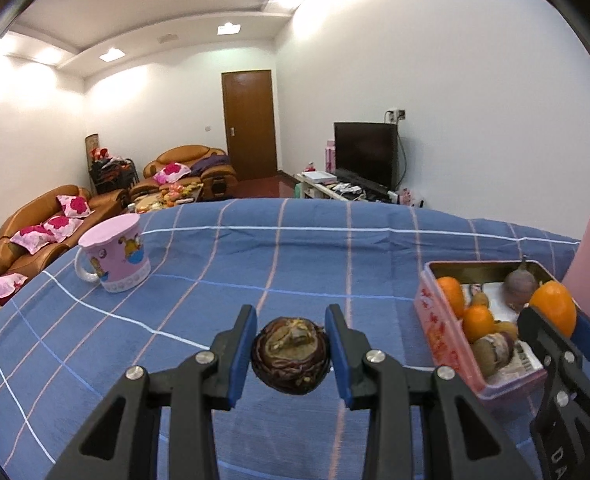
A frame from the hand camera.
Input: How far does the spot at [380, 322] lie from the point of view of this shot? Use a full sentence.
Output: Along the camera's viewing axis, the spot at [380, 322] is 0.21 m out.
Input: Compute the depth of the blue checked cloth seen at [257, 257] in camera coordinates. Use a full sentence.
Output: The blue checked cloth seen at [257, 257] has a depth from the camera of 0.30 m.
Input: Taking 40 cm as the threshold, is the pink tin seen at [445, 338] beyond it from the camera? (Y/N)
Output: N
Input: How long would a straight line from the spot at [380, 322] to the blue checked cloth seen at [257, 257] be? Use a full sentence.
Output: The distance from the spot at [380, 322] to the blue checked cloth seen at [257, 257] is 0.17 m.
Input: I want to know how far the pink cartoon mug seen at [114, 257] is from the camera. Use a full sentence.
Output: The pink cartoon mug seen at [114, 257] is at a depth of 0.24 m.
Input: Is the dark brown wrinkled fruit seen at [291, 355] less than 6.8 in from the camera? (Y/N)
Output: Y
